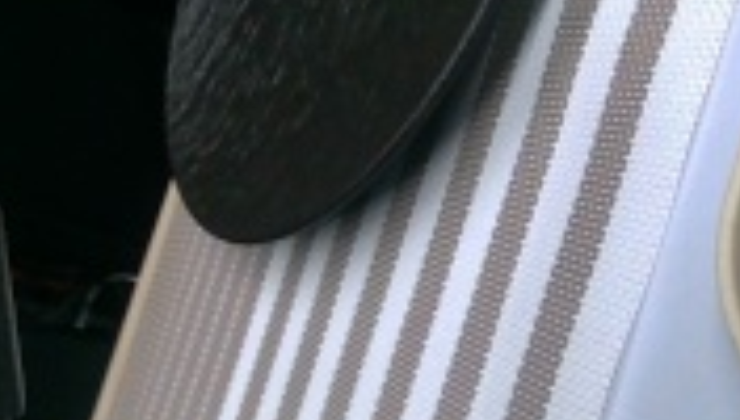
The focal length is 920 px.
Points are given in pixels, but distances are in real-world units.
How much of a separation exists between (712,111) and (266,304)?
166mm

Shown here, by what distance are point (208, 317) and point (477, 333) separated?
142 mm

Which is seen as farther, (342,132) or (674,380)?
(342,132)

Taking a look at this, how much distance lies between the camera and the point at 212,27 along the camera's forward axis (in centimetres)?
35.5

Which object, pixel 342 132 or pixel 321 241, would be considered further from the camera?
pixel 321 241

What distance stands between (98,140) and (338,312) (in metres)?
1.18

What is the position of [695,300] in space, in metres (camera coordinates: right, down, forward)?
(0.061, 0.017, 0.171)

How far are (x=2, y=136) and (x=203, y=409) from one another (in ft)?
3.72

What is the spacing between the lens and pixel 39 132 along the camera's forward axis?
1341 millimetres

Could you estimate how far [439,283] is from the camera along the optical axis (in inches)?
9.16

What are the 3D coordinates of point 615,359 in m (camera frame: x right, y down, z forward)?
(0.049, 0.030, 0.182)

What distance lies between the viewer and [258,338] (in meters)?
0.30

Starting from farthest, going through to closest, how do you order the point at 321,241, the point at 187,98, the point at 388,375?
the point at 187,98
the point at 321,241
the point at 388,375

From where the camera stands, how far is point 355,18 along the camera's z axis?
0.28 meters

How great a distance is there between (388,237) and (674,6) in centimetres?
10.0

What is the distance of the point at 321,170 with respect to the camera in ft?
0.86

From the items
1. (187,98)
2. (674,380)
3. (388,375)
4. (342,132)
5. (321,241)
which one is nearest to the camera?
(674,380)

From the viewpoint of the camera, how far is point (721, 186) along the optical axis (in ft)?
0.57

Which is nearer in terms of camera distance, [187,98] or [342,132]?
[342,132]

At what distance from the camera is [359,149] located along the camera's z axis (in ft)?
0.80

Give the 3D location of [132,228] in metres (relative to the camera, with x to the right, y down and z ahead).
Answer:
(-0.384, 0.030, 1.482)

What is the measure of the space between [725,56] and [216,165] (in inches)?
7.27

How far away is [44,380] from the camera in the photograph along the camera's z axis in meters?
1.16
